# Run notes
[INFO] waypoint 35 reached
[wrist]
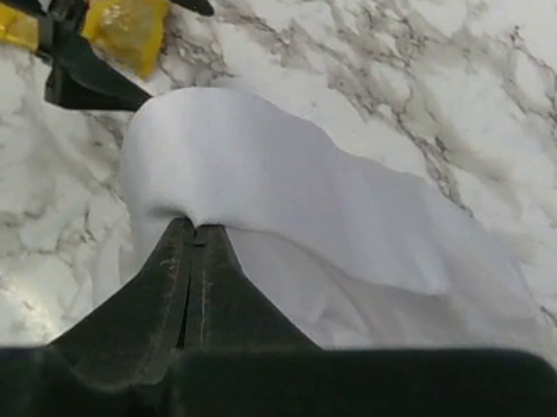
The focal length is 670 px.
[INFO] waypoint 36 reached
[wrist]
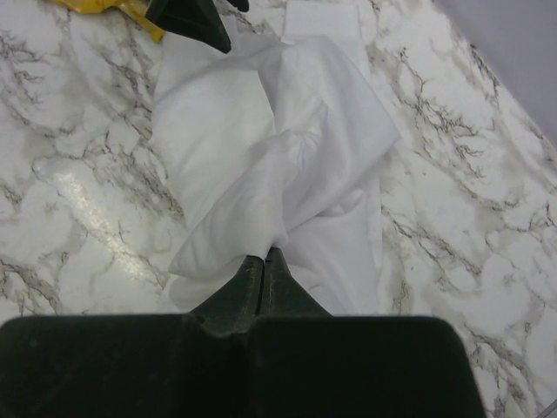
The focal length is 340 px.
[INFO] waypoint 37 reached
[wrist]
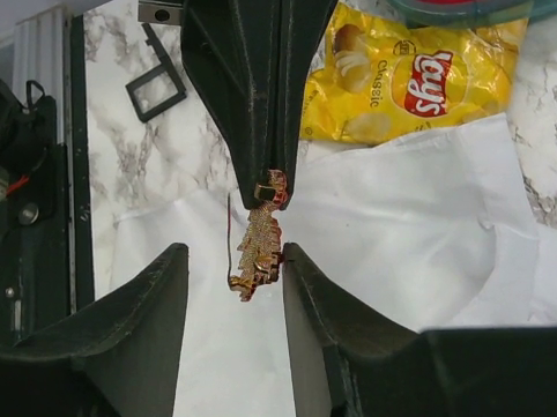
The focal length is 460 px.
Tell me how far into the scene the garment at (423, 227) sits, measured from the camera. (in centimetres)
I'd say 44.4 cm.
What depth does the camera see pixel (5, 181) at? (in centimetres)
The camera is 60.0 cm from pixel (5, 181).
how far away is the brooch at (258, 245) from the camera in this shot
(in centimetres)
That's 14.4 cm.
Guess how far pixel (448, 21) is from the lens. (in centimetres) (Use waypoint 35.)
Maybe 57.3 cm.
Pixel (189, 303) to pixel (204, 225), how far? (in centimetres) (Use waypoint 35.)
It comes to 4.4 cm.
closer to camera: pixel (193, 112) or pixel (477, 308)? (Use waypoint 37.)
It looks like pixel (477, 308) is nearer.
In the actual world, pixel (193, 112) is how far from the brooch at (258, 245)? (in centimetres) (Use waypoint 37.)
Looks like 46.1 cm.
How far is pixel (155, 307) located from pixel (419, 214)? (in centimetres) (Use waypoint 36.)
Approximately 33.8 cm.
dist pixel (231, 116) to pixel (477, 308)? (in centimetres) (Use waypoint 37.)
Looks like 29.5 cm.
